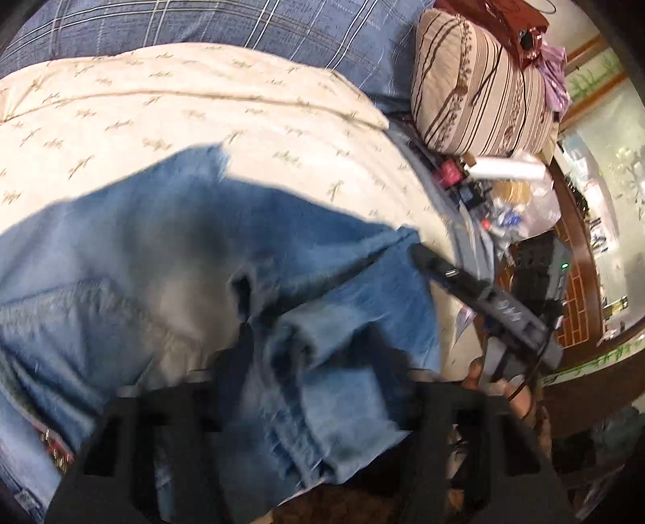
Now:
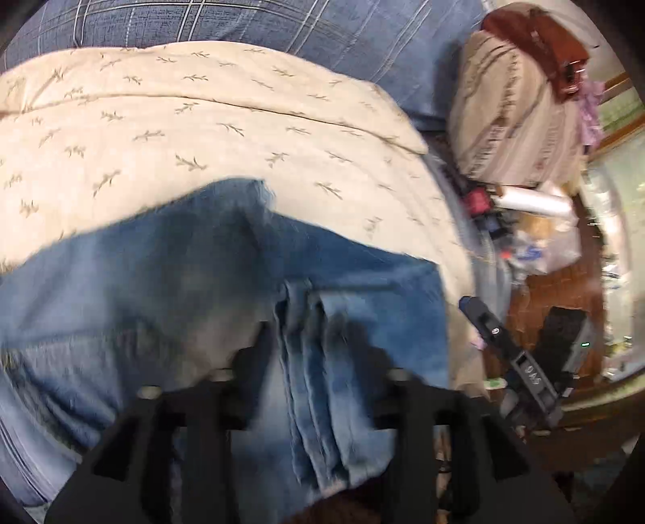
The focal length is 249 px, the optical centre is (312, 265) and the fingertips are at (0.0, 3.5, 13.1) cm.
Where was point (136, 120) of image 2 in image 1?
[108, 114]
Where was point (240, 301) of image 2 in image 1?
[202, 260]
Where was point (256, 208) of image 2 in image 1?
[213, 170]
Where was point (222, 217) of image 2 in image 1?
[181, 181]
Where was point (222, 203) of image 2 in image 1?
[181, 169]
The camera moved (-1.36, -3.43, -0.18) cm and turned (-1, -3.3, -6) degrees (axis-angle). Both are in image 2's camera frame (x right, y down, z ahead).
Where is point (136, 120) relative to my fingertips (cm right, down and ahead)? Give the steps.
In image 1: (108, 114)
Lens distortion: too large to triangulate
Estimated depth: about 14.9 cm
Right of the camera: about -15.3 cm
Down from the camera: about -12.7 cm
From the fingertips = (right, down, depth) - fingertips = (-15.3, -12.7, 14.9) - (0.0, 3.5, 13.1) = (-15.3, -16.2, 1.8) cm
Would the fingertips close on that exact spot? no
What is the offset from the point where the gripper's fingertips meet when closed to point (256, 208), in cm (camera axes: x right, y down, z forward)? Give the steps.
In image 1: (213, 170)
Lens distortion: too large to triangulate
Estimated depth: about 13.8 cm
Right of the camera = (x - centre x) * depth / focal length = (256 - 312) * 13.8 / 249 = -3.1 cm
Down from the camera = (y - centre y) * depth / focal length = (208 - 265) * 13.8 / 249 = -3.2 cm
From the fingertips = (right, down, depth) - fingertips = (-3.1, -3.2, 13.8) - (0.0, 3.5, 13.1) = (-3.1, -6.7, 0.7) cm
Would the fingertips close on that exact spot? no
